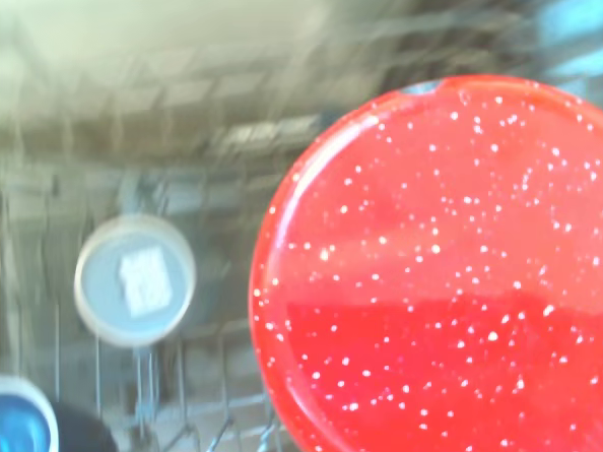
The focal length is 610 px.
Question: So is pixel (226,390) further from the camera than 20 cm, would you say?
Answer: yes

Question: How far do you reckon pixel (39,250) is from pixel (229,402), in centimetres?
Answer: 19.7 cm

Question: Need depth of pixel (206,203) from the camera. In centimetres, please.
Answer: 48.7 cm

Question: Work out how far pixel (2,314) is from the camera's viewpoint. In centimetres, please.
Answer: 49.3 cm

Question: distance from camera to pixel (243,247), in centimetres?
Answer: 48.6 cm

